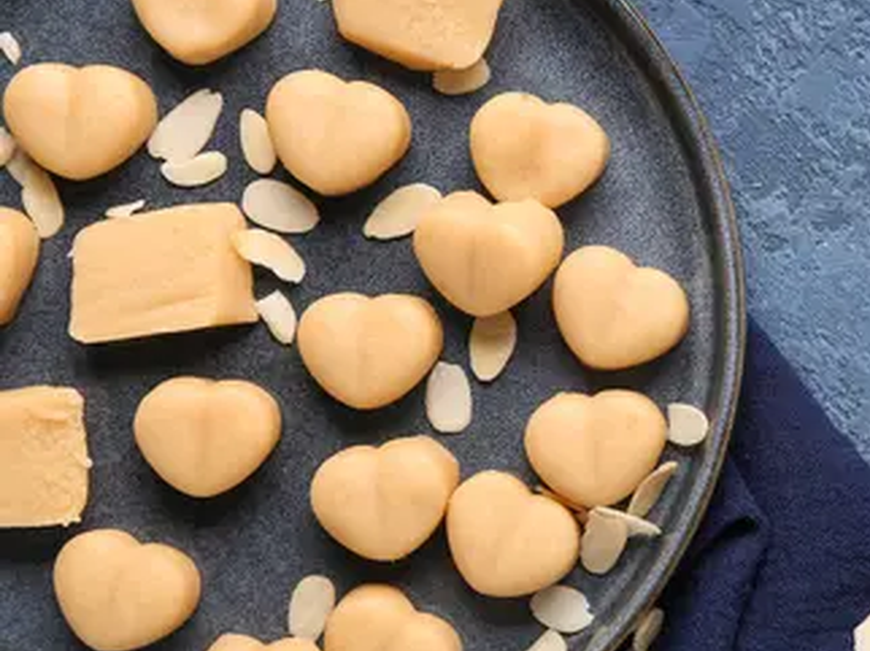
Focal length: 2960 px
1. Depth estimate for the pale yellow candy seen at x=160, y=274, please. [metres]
approximately 0.654 metres
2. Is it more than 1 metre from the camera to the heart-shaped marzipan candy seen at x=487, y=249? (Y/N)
N
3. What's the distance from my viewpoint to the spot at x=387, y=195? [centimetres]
approximately 66.9 centimetres
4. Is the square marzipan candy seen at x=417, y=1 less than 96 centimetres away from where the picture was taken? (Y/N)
Y
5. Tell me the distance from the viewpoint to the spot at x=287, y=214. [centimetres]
approximately 66.7 centimetres
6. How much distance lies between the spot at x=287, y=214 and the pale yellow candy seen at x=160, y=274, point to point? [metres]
approximately 0.032 metres
